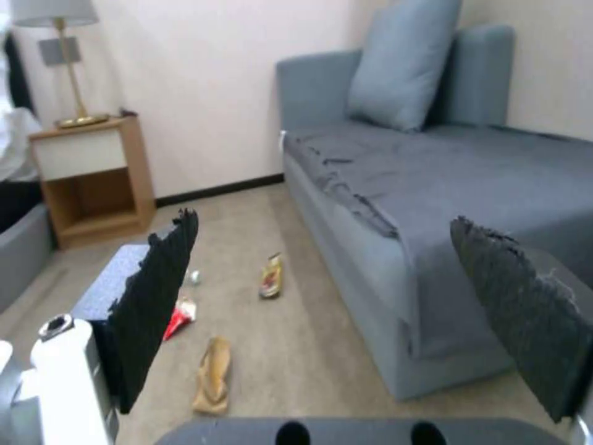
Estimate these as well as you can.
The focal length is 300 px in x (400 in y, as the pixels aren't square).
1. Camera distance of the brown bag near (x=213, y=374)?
28.0 inches
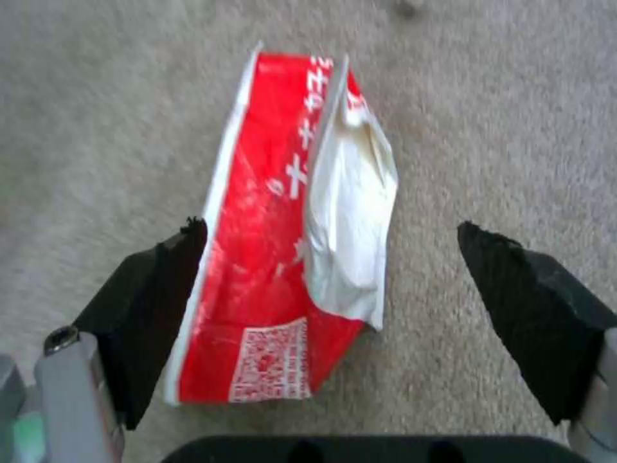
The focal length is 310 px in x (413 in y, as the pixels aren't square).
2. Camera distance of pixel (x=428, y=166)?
7.1 inches
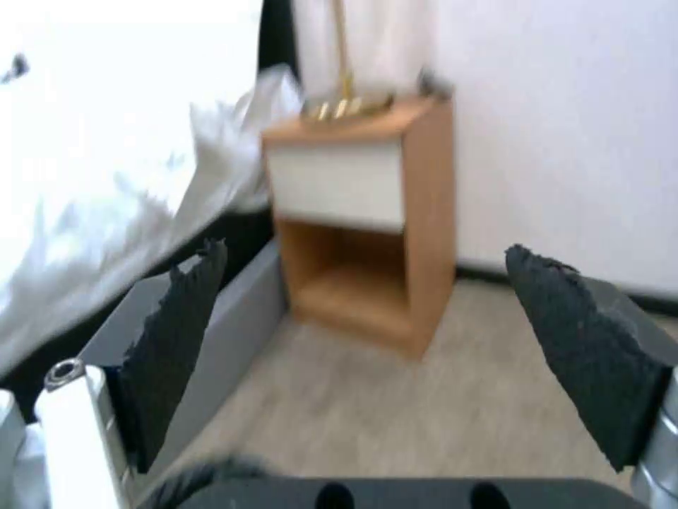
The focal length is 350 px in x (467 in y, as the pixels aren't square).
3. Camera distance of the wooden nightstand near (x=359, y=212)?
29.8 inches
